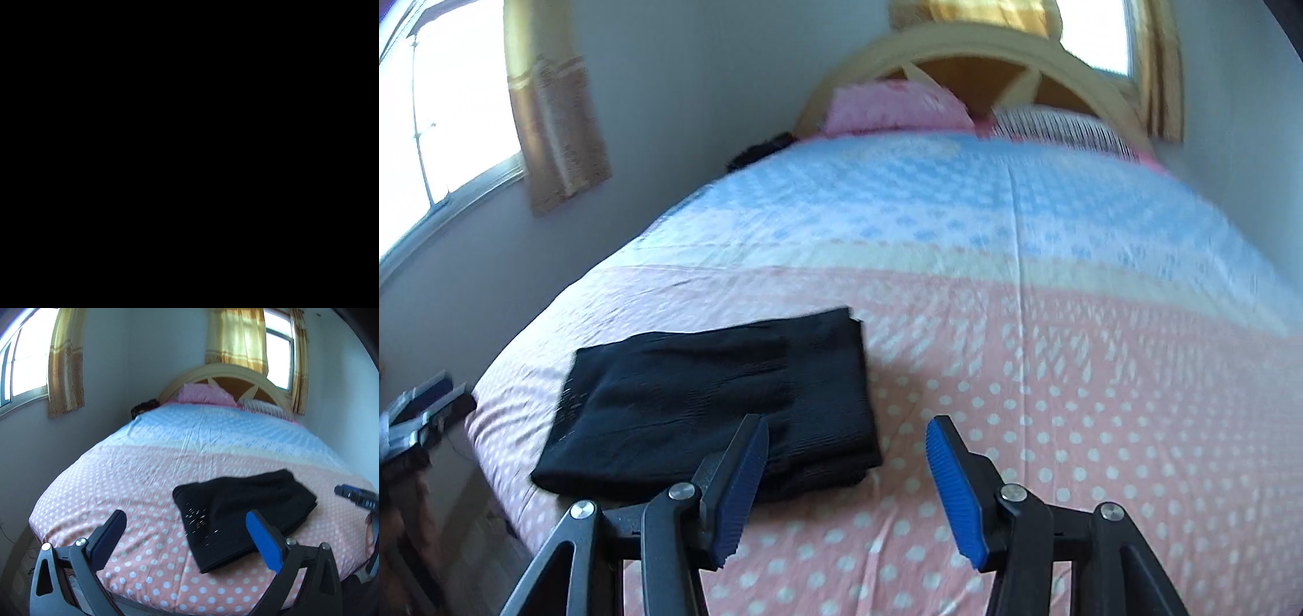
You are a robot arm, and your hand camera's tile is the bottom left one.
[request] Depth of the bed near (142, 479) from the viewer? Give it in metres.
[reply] 0.328 metres.
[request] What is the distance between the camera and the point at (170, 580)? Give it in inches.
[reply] 6.0 inches.
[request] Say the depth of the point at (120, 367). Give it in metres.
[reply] 1.402 metres.
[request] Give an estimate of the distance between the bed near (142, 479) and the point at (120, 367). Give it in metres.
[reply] 1.873 metres.
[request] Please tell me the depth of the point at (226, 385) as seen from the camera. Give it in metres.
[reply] 1.533 metres.
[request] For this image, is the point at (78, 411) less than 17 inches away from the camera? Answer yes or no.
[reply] No.
